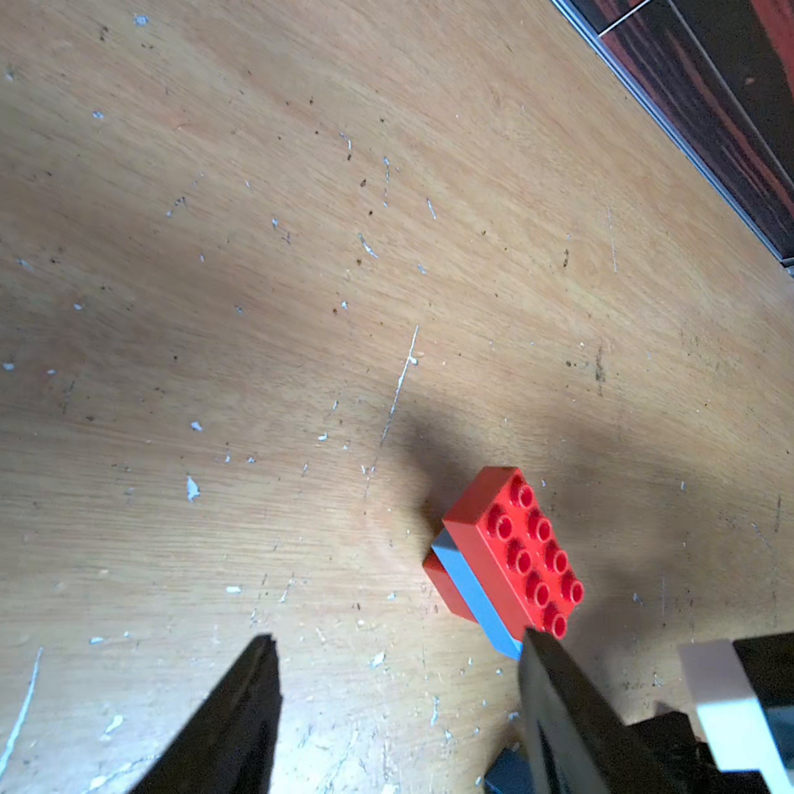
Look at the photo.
Would you say the red toy brick at pixel <499, 527> is left or right of the gripper? Answer: Looks like right.
Determine the axial distance between the fingertips and the red toy brick at pixel <499, 527>. Answer: The red toy brick at pixel <499, 527> is 3 inches ahead.
